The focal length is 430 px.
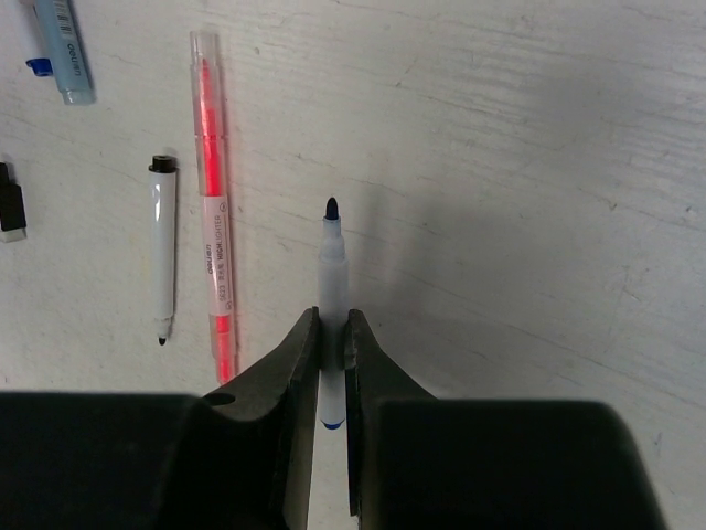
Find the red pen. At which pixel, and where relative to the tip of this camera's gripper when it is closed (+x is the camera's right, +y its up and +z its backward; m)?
(215,265), offset (-0.047, 0.019, -0.017)

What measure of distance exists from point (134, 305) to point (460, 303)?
0.158 meters

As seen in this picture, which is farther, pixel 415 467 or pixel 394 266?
pixel 394 266

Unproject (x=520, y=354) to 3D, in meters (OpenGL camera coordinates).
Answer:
(0.052, -0.026, -0.134)

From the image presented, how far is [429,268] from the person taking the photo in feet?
0.453

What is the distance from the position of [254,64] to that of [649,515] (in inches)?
5.94

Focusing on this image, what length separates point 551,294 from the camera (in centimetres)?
12.5

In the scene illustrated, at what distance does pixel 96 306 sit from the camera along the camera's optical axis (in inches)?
8.78

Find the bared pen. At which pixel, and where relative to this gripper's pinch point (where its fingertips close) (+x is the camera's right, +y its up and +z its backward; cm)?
(331, 260), offset (0.0, 2.0, 2.3)

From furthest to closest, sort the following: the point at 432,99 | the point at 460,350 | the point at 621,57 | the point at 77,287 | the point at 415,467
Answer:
the point at 77,287 → the point at 460,350 → the point at 432,99 → the point at 621,57 → the point at 415,467

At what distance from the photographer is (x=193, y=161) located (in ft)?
0.544

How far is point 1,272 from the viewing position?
0.254 metres

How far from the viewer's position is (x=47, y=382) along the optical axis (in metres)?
0.272

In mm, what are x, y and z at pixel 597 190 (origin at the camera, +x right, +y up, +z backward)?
(64, 21, -112)

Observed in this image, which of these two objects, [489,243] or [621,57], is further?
[489,243]

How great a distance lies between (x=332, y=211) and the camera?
12.2 centimetres

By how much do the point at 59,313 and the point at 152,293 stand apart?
0.305 feet

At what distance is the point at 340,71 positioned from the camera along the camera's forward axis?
0.429ft

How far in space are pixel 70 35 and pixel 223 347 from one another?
0.136 meters
